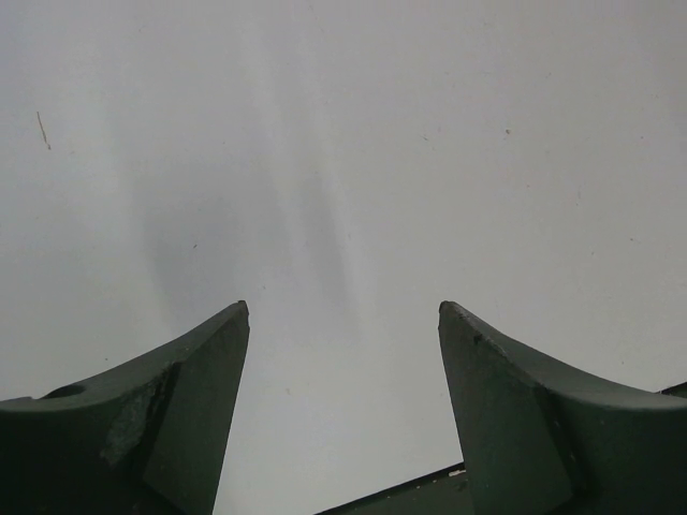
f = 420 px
range to point (390, 43):
321 millimetres
estimated depth of point (181, 484):
90 millimetres
more remote of point (549, 394) and point (335, 273):
point (335, 273)
sensor-to-point (367, 377) distance:
320 millimetres
lens-to-point (519, 201) distance:
340 millimetres
estimated depth of point (658, 106):
361 millimetres
